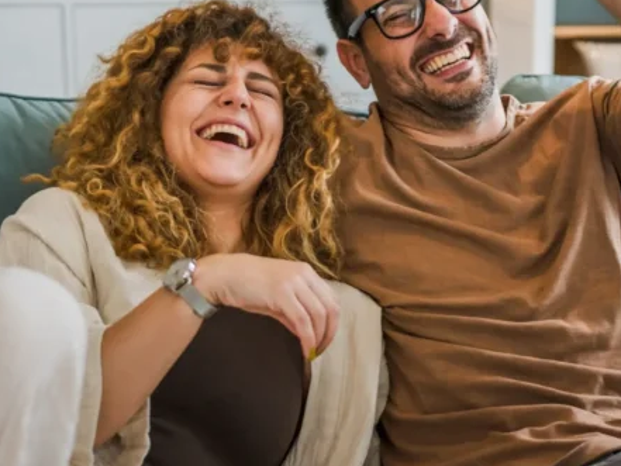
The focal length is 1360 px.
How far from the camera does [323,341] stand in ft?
4.43

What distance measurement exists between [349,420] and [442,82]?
1.49 feet

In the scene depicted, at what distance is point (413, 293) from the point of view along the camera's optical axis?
64.0 inches

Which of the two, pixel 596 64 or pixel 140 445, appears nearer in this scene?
pixel 140 445

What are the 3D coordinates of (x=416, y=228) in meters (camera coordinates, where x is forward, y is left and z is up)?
(1.65, -0.13, 0.01)

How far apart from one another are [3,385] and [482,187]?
74 centimetres

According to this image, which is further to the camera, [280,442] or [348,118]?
[348,118]

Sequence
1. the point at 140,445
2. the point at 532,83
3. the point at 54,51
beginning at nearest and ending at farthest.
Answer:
the point at 140,445, the point at 532,83, the point at 54,51

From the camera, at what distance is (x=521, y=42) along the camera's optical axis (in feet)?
13.2

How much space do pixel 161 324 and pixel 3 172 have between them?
47cm

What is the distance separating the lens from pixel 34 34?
3.75 metres

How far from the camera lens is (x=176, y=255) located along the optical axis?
1527 millimetres

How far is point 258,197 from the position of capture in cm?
166

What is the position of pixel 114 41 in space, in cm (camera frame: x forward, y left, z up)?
(378, 53, 52)

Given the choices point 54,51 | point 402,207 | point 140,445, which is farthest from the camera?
point 54,51

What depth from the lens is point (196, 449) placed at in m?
1.47

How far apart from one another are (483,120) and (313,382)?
43 cm

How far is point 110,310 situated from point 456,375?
15.6 inches

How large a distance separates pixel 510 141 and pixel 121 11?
2287 millimetres

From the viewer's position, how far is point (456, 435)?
1535mm

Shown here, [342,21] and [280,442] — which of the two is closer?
[280,442]

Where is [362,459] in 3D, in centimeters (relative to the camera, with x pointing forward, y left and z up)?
(155, -6, -26)

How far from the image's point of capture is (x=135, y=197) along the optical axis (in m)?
1.54
